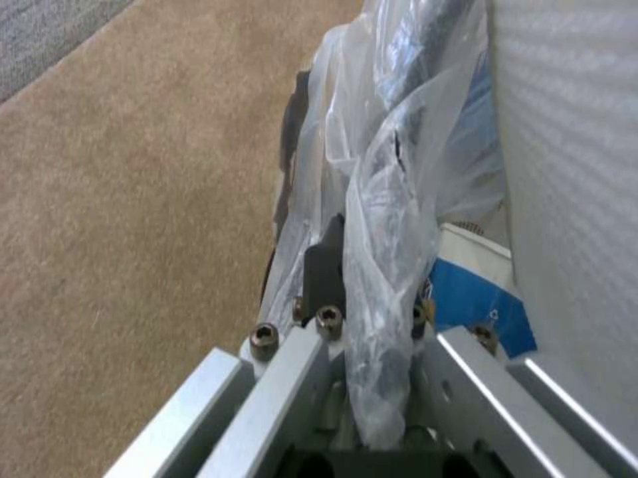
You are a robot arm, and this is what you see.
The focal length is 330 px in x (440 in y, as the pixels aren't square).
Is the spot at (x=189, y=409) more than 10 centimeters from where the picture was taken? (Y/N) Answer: N
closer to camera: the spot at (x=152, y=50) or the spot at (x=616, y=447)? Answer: spot at (x=616, y=447)
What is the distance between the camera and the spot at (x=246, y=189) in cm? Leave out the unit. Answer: 45.6
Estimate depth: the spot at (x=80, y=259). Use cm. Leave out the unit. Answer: 36.0
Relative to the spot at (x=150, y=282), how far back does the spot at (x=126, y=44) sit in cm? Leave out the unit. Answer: 13.9
